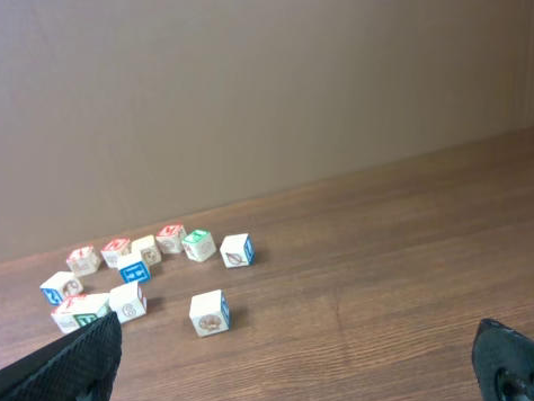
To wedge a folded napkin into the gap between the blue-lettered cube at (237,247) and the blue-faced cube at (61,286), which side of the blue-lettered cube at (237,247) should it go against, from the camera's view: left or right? left
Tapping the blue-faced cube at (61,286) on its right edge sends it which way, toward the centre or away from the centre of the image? away from the centre
